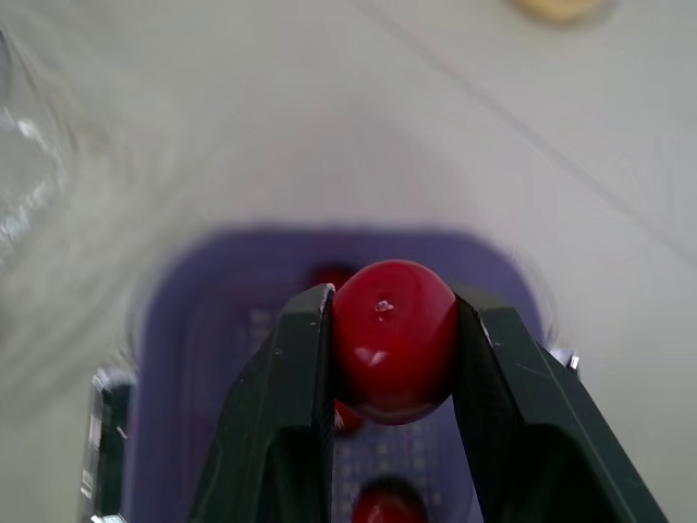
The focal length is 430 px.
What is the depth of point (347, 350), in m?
0.08
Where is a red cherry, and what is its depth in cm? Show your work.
Position in the image: (395, 311)
Opposite edges: (394, 260), (394, 424)
Size in the image = 424 − 260 = 164 px
Physical size ≈ 3.1 cm
Depth = focal length × physical size / size in the image = 430 × 3.1 / 164 = 8.1 cm
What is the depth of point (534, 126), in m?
0.29
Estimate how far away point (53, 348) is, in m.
0.20
